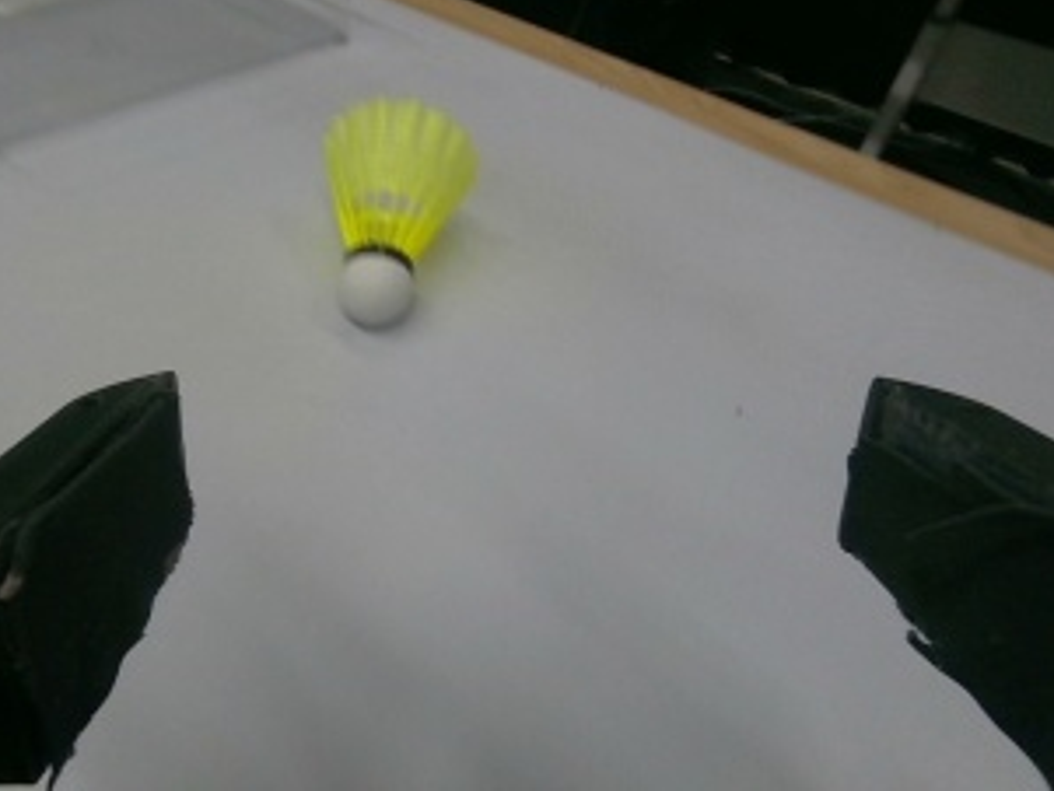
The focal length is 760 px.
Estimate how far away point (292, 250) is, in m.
0.316
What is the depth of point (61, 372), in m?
0.256
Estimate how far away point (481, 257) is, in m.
0.327
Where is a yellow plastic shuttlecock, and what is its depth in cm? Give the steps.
Pixel: (397, 152)
Edges: (339, 217), (457, 205)
Apparent size = √((457 - 339)² + (217 - 205)²) = 119 px
Real size ≈ 4.7 cm
Depth = focal length × real size / apparent size = 760 × 4.7 / 119 = 30.0 cm
